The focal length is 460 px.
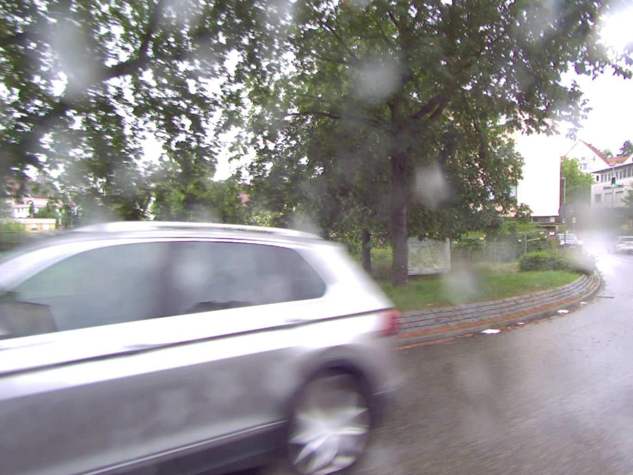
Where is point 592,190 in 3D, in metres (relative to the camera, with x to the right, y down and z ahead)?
(47.49, -7.77, 81.95)

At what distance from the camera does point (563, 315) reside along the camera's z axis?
36.1 ft

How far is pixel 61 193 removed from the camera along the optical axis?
41.8 feet

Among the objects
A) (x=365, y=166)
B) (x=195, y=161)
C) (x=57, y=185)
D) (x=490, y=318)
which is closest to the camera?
(x=490, y=318)

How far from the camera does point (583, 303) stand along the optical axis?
12.9 m

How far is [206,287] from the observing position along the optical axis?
2825 millimetres

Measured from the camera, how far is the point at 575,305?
41.8 ft

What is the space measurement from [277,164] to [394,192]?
123 inches

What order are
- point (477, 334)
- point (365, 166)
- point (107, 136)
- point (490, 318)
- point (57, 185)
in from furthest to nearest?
point (107, 136) > point (57, 185) > point (365, 166) > point (490, 318) > point (477, 334)

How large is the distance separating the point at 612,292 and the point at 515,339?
9762mm

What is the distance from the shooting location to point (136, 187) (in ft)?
36.8

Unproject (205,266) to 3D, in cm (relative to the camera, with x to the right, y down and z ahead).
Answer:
(-67, 17, 269)

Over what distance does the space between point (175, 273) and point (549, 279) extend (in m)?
14.7

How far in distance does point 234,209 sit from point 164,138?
14.1 feet

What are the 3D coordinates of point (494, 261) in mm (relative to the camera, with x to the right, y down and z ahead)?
(9969, 1295, 26287)

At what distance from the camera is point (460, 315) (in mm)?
9270

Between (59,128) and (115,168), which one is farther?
(115,168)

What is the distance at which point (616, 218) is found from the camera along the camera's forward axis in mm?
75390

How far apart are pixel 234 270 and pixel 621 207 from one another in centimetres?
7305

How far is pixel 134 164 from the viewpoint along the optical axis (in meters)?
11.8

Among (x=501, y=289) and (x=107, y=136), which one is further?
(x=107, y=136)

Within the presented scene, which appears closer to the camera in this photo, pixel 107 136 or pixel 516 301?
pixel 516 301

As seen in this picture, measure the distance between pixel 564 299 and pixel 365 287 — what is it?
11809mm
